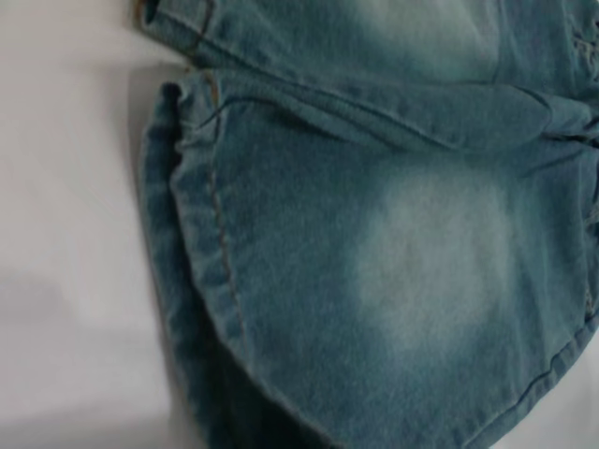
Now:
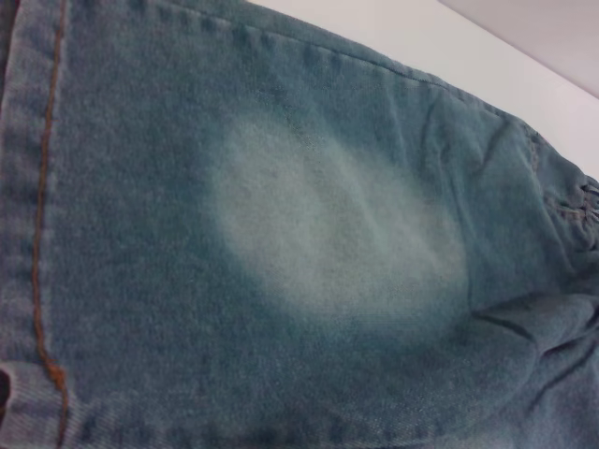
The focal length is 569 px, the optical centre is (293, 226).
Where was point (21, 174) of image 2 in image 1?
out of view
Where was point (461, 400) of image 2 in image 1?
[490, 129]
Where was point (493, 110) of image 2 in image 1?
out of view
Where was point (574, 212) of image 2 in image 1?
[585, 45]
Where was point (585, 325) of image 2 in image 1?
[582, 127]
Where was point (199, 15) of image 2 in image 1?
out of view
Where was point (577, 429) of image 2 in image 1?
[555, 213]
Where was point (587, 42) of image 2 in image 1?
out of view
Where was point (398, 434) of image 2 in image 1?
[440, 134]
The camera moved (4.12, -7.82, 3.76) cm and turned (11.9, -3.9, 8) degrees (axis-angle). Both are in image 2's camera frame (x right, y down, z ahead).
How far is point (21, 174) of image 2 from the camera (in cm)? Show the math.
Same point in image 1: out of view, so can't triangulate
Depth ≈ 17.8 cm
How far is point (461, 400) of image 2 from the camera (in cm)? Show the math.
Same point in image 1: (490, 129)
Lens distortion: small
Without the rotation = (490, 129) rotated by (-11.9, 3.9, -8) degrees = (523, 218)
Shift in y = 218 - 400 = -182 px
Pixels from centre = 218 - 226 = -8 px
Depth = (focal length · move down - pixels from centre · move ahead) / shift = (569 · (-7.82) - (-8) · 3.76) / (-182) = (-4449.58 - (-30.08)) / (-182) = -4419.5 / (-182) = 24.3 cm
